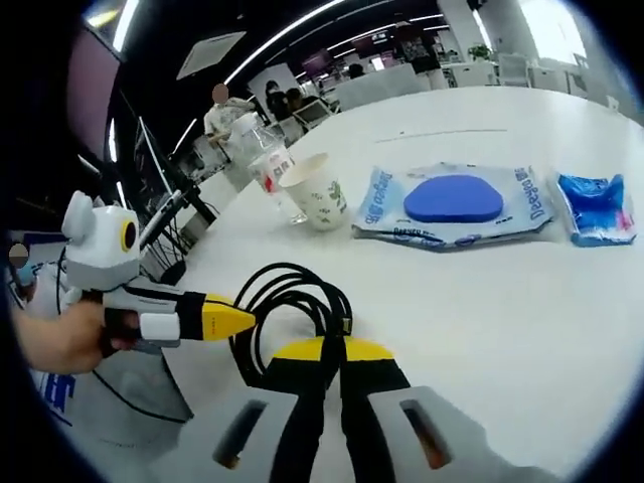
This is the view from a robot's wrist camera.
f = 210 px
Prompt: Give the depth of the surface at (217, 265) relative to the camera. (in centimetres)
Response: approximately 35.7 cm

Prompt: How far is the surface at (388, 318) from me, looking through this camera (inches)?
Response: approximately 6.1 in

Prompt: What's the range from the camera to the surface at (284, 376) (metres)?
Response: approximately 0.067 m

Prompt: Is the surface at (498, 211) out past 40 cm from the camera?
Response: no

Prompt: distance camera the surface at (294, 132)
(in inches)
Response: approximately 114.0 in

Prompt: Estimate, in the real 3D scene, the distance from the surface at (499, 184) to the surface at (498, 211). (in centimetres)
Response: approximately 4.5 cm

